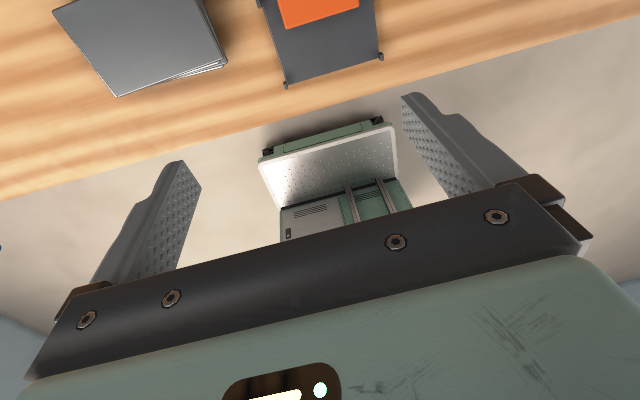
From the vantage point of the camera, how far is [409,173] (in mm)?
1515

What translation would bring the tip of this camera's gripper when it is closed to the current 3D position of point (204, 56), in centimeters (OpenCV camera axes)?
(-12.7, -14.7, 20.5)

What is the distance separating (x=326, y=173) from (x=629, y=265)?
282.5cm

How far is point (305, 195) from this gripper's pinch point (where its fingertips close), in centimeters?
117.6

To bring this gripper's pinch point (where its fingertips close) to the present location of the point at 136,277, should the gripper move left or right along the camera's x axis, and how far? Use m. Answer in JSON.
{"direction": "left", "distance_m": 0.048}

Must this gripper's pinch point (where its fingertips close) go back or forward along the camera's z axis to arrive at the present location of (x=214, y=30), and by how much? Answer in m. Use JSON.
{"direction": "forward", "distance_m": 0.208}

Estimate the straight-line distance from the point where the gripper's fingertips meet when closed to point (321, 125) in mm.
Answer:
1176

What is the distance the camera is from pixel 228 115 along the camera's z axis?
44.6 cm

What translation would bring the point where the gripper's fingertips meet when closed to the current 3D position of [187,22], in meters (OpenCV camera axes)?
(-0.137, -0.173, 0.181)

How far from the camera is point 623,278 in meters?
2.52

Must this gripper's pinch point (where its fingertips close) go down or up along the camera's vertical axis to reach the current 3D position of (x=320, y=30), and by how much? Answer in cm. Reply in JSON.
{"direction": "up", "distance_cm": 19.2}

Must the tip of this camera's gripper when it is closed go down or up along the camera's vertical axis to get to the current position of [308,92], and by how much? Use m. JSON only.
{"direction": "up", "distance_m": 0.133}

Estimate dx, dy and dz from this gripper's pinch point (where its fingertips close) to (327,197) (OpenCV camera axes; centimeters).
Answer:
(4.7, 1.7, 117.2)

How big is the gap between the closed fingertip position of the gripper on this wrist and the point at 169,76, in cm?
30.5

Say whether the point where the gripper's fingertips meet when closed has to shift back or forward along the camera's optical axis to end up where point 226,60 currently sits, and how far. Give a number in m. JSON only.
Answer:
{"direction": "forward", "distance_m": 0.230}

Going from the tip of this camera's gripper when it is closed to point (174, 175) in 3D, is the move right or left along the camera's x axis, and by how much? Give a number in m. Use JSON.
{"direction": "left", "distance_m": 0.055}

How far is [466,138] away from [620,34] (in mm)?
1711

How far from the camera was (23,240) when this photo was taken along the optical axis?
1.51m

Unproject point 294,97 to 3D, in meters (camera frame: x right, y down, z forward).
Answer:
(-0.038, -0.154, 0.439)

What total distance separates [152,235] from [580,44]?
1.68 meters
